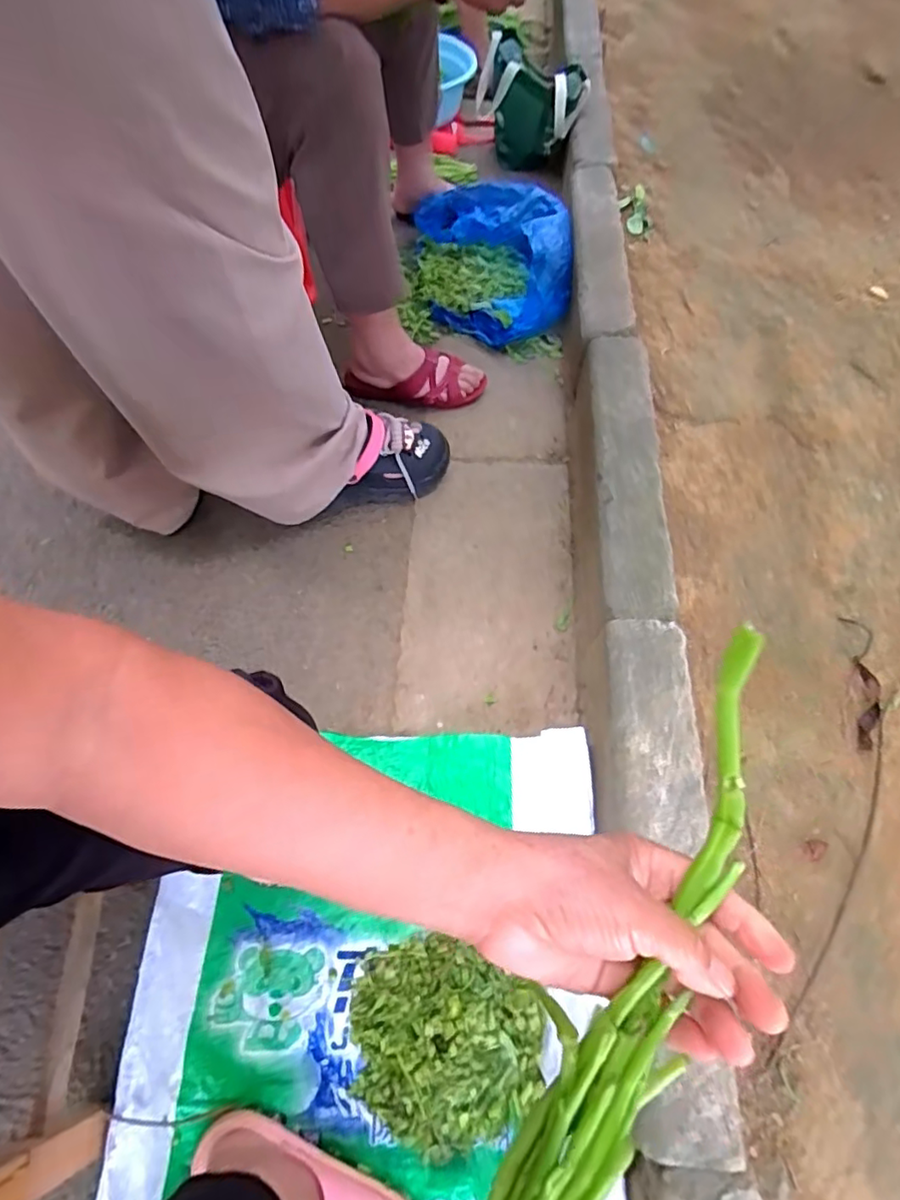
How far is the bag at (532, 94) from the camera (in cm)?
121.9
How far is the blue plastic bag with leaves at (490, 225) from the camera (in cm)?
107.3
